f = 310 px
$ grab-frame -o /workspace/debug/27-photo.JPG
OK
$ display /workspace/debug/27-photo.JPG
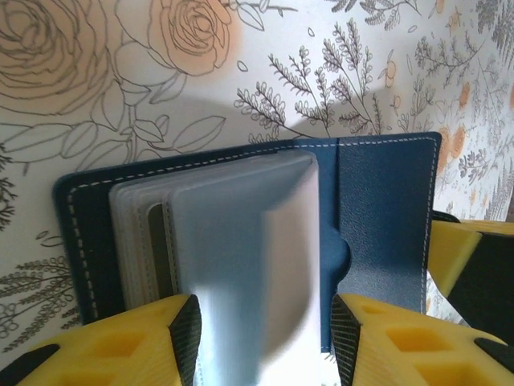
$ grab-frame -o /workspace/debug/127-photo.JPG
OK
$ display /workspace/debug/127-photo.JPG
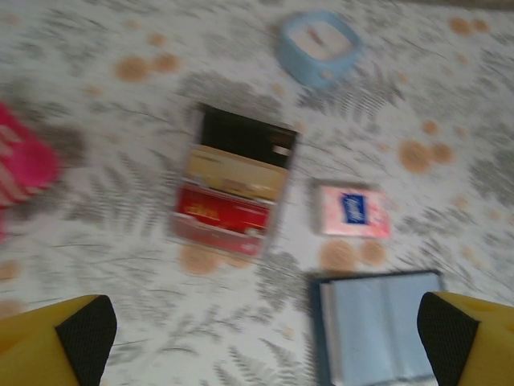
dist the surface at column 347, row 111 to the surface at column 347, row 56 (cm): 6.7
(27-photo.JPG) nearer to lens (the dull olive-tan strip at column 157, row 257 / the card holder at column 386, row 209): dull olive-tan strip
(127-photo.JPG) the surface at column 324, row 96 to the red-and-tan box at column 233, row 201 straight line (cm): 20.9
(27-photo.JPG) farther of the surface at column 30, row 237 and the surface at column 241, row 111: surface at column 241, row 111
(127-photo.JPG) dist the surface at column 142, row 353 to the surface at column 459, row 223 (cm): 37.8
